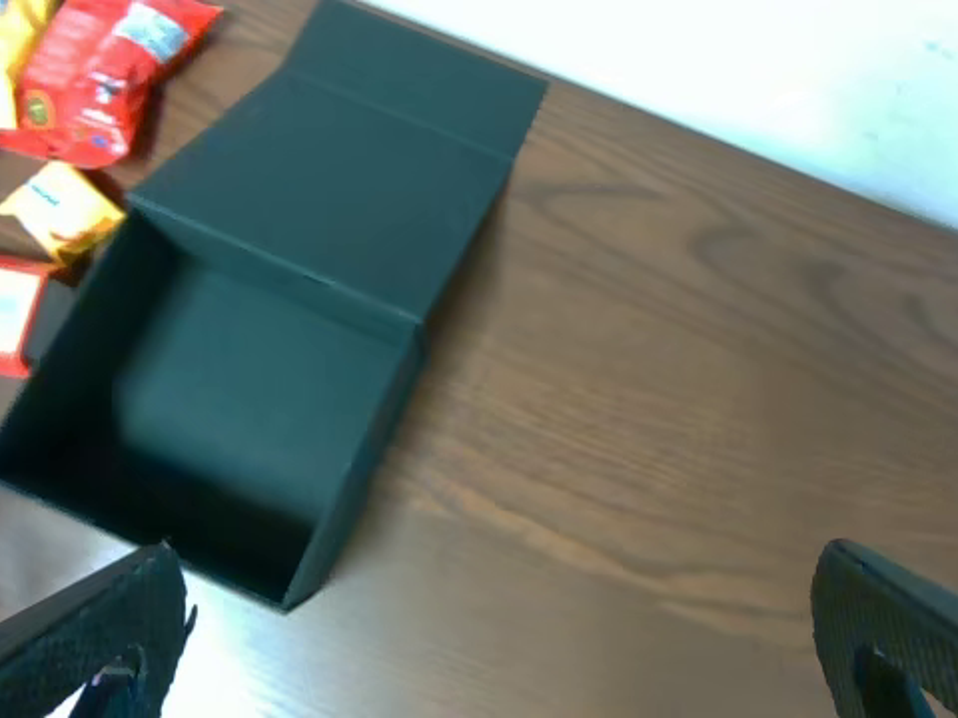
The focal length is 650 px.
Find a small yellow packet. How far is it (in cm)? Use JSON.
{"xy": [62, 210], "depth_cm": 45.3}
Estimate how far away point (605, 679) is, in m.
0.426
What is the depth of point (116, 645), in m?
0.083
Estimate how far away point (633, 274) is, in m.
0.490
